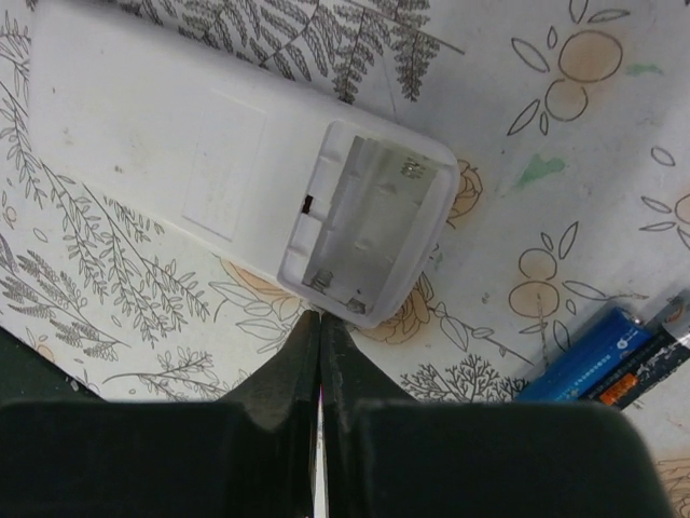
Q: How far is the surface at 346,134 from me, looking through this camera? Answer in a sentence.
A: The surface at 346,134 appears at a camera distance of 0.12 m.
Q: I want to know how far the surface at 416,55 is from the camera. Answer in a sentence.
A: Seen from the camera, the surface at 416,55 lies at a depth of 0.12 m.
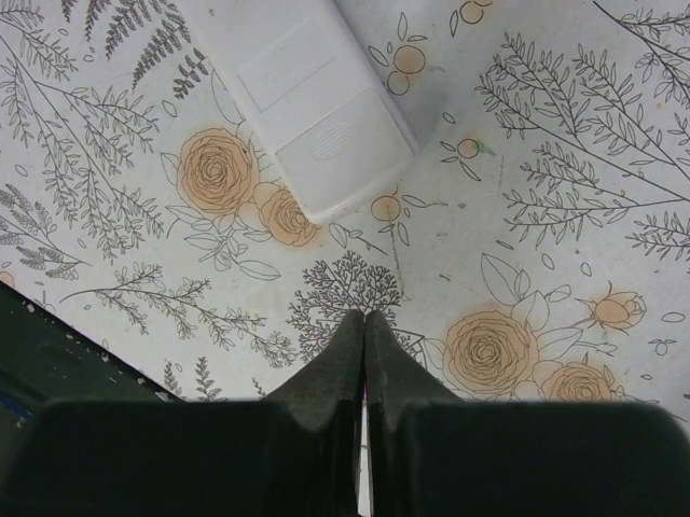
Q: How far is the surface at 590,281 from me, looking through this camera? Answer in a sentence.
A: The surface at 590,281 appears at a camera distance of 0.19 m.
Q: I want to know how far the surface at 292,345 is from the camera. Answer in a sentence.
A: Seen from the camera, the surface at 292,345 lies at a depth of 0.22 m.
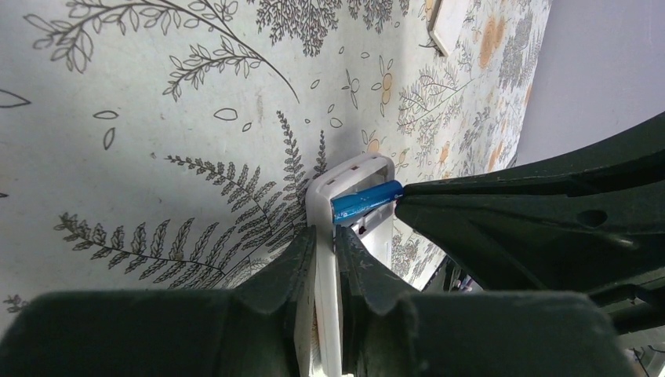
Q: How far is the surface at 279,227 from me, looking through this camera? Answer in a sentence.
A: The surface at 279,227 appears at a camera distance of 0.14 m.
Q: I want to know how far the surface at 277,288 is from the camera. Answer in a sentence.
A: Seen from the camera, the surface at 277,288 lies at a depth of 0.08 m.
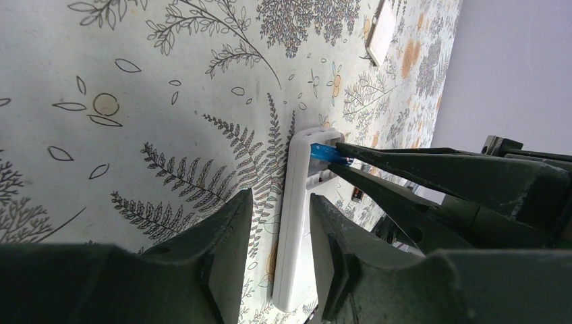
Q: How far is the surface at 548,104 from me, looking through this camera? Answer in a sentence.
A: The surface at 548,104 appears at a camera distance of 0.59 m.
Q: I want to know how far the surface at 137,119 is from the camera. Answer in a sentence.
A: Seen from the camera, the surface at 137,119 lies at a depth of 0.10 m.
